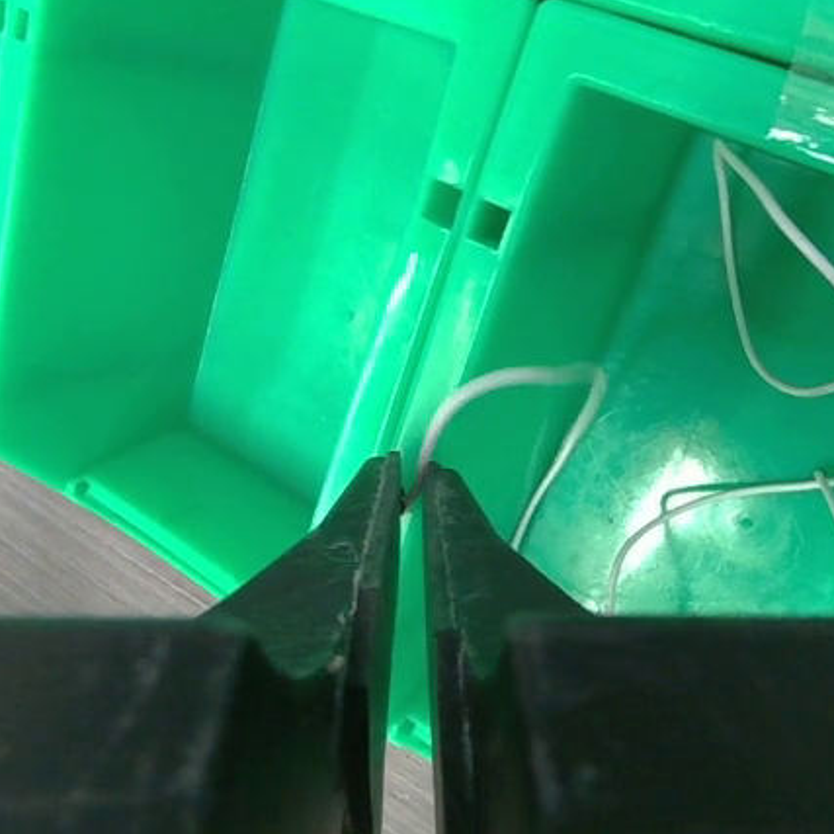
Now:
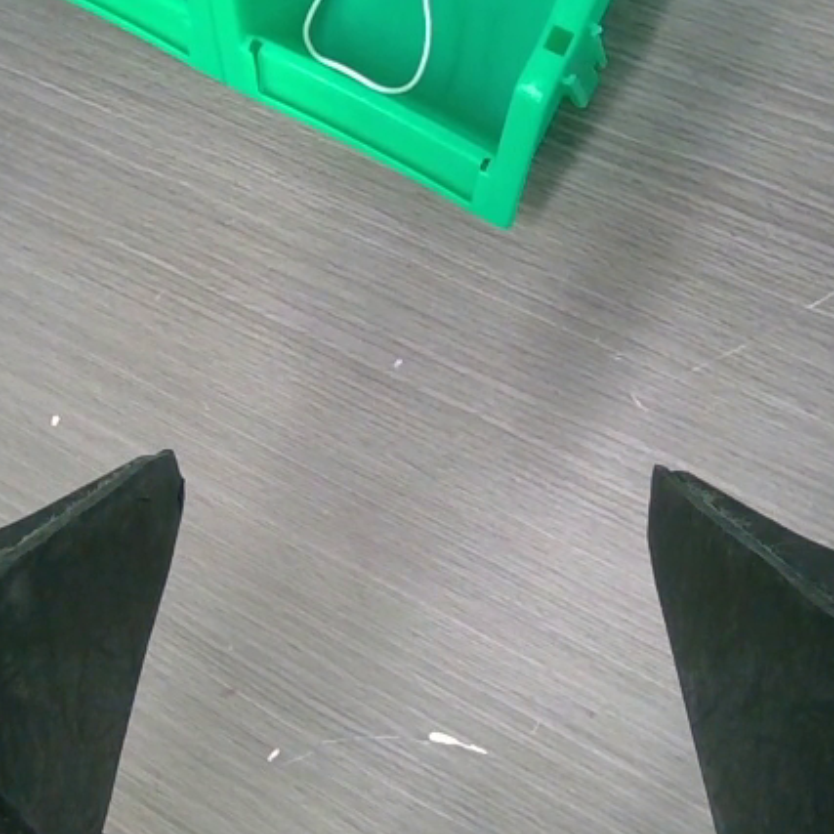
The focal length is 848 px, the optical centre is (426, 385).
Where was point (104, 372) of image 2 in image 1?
out of view
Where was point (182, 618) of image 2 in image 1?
out of view
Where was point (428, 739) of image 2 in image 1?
out of view
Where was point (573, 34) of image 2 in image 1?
out of view
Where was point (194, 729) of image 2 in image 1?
out of view
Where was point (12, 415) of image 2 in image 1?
out of view
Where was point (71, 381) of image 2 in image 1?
out of view
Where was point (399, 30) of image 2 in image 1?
hidden
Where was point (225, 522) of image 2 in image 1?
out of view
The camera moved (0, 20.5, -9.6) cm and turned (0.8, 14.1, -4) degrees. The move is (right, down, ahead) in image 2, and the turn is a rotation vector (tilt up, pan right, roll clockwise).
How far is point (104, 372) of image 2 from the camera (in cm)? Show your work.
Same point in image 1: out of view, so can't triangulate
Depth by eye ≈ 38.7 cm
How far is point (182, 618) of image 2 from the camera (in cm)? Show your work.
Same point in image 1: out of view, so can't triangulate
Depth by eye ≈ 39.4 cm
